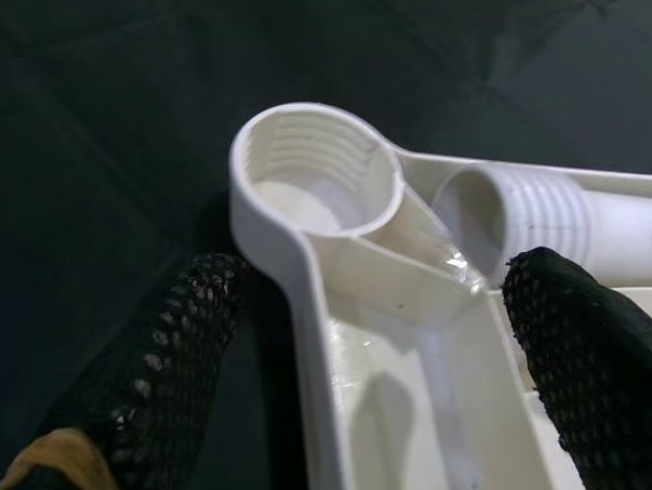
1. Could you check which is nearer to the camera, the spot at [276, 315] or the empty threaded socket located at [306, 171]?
the spot at [276, 315]
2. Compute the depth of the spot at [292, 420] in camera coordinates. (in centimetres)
13.4 cm
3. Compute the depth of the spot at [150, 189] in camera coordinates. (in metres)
0.155 m
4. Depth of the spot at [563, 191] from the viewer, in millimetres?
162 mm
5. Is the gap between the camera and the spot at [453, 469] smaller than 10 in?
yes
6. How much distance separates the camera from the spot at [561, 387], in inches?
3.0 in
